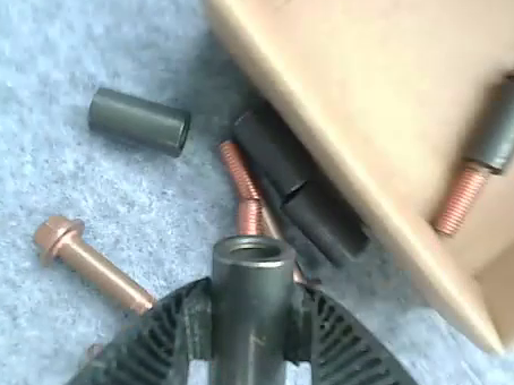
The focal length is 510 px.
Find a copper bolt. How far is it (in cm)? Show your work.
Pixel: (58, 234)
Edge pixels: (38, 229), (135, 281)
Apparent size = sqrt((135 - 38)**2 + (281 - 229)**2) = 110 px
Real size ~ 4.0 cm
Depth = focal length * real size / apparent size = 510 * 4.0 / 110 = 18.5 cm
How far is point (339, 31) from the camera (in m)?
0.198
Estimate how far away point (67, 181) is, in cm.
19.8
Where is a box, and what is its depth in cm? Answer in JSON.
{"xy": [375, 33], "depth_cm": 20.0}
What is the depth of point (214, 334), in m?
0.111
